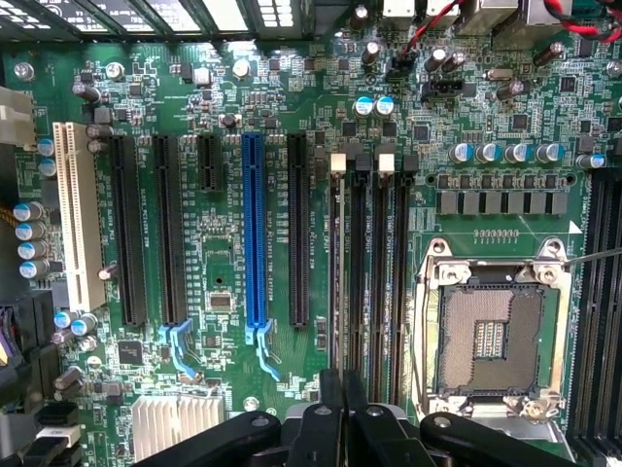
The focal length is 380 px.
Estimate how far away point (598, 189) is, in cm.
17.8
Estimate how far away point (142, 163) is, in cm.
18.2
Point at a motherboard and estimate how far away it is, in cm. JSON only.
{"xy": [251, 216], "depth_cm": 17.5}
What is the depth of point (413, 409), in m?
0.20
